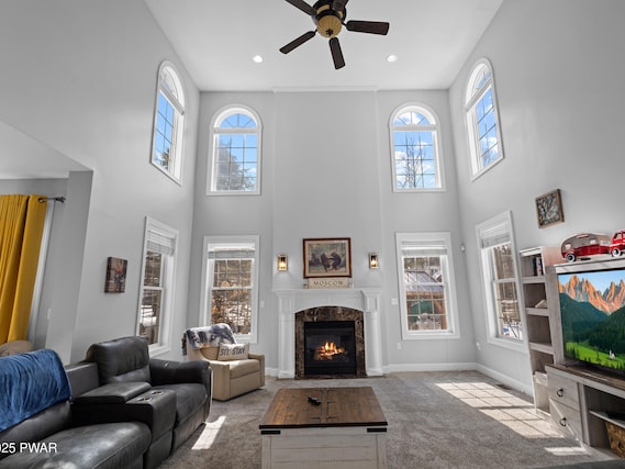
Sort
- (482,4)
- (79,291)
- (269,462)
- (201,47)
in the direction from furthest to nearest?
1. (201,47)
2. (482,4)
3. (79,291)
4. (269,462)

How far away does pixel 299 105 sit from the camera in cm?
658

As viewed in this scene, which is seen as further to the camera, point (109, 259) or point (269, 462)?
point (109, 259)

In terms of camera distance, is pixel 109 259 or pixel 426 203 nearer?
pixel 109 259

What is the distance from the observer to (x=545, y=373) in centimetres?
353

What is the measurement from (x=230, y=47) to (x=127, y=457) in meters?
5.73

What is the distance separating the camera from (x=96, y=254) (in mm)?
3570

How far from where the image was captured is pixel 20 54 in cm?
275

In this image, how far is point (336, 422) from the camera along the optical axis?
2.31m

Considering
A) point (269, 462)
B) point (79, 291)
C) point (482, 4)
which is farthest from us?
point (482, 4)

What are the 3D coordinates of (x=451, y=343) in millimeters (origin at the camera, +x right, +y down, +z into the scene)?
(2529, 1964, 5769)

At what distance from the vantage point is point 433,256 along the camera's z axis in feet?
20.2

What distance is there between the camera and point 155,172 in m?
4.88

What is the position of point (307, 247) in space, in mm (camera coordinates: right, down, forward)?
(-89, 243, 6015)

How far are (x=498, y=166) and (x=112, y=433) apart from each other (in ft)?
17.9

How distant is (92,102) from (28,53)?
765 millimetres

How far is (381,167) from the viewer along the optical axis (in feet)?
21.0

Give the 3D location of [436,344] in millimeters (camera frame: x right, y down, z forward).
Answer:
(2251, 1984, 5783)

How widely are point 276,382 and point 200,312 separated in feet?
6.18

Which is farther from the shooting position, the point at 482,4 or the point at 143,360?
the point at 482,4

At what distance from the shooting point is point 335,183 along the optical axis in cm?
626

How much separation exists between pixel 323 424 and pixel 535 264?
10.6ft

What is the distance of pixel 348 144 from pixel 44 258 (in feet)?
16.4
